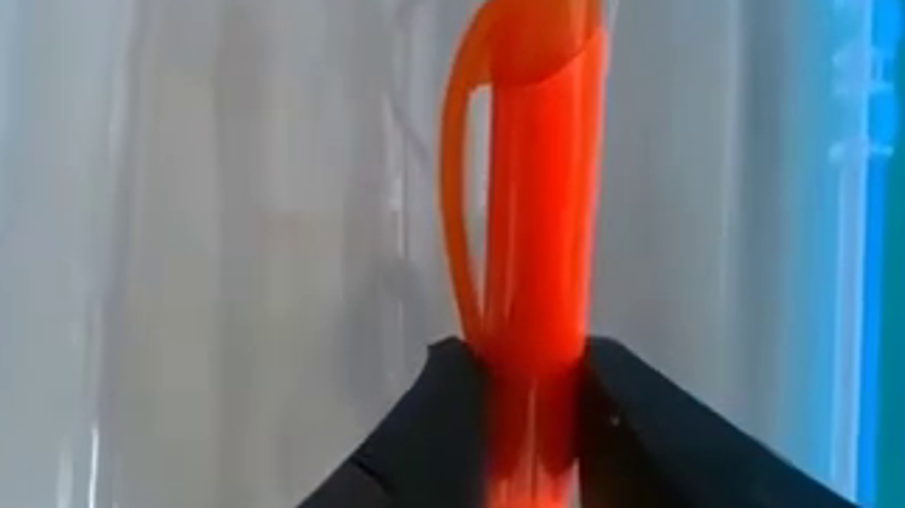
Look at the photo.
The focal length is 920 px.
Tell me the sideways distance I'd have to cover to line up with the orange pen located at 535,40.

Left 0.2 cm

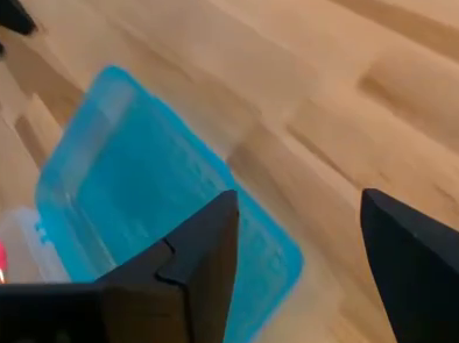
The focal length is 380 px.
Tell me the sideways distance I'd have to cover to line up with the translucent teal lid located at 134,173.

Left 11.8 cm

